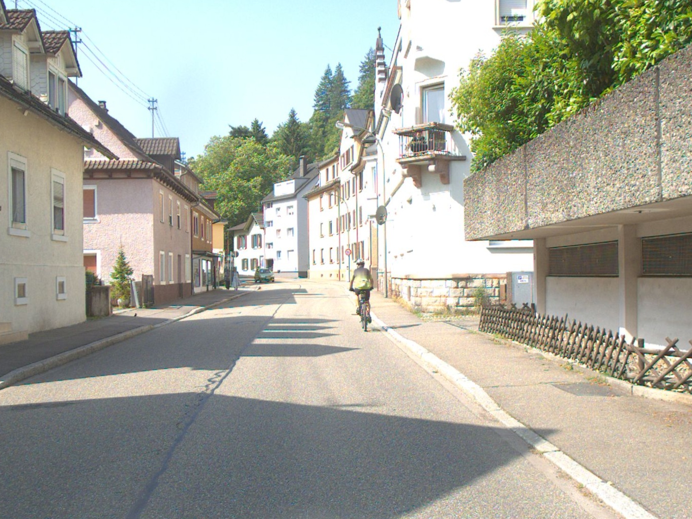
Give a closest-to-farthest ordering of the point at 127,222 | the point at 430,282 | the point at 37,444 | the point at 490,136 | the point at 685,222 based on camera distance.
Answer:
the point at 37,444, the point at 685,222, the point at 490,136, the point at 430,282, the point at 127,222

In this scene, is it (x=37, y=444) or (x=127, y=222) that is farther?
(x=127, y=222)

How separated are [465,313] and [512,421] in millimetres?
17736

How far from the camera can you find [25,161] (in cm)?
1984

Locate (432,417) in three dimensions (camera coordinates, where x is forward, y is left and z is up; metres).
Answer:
(8.68, -0.92, -1.60)

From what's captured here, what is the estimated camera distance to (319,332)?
67.7 ft

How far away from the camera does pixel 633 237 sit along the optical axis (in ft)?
43.7

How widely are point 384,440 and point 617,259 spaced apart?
324 inches

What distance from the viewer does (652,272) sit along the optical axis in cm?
1303

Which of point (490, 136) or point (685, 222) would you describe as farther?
point (490, 136)

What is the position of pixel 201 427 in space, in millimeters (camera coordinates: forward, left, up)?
(8085, 1429, -1589)

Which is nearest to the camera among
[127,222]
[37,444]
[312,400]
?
[37,444]

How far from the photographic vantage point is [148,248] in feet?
116

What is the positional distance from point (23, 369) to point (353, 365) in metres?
5.59

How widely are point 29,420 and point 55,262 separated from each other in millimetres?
13496

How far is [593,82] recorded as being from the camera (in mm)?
10999

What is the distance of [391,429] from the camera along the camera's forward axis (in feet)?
26.3

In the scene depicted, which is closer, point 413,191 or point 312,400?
point 312,400

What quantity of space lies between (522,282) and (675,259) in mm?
10768

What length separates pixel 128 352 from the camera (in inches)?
687

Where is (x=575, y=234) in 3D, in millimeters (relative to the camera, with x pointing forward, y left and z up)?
(16242, -4513, 464)

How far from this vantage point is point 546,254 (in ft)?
59.9

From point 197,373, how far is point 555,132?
6320 mm
